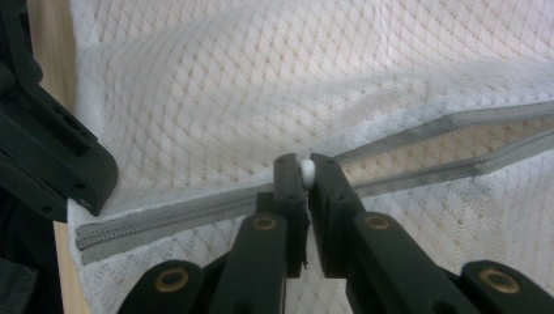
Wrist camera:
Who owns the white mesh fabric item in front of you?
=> I can't tell from a photo.
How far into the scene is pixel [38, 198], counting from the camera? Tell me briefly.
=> 0.089 m from the camera.
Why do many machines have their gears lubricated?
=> Lubrication reduces friction and wear between the moving teeth.
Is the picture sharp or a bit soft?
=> A bit soft and grainy.
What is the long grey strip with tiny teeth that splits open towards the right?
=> It is a zipper, partly open.
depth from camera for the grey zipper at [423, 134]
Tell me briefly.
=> About 0.125 m from the camera.
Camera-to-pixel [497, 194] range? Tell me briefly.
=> Its depth is about 0.116 m.
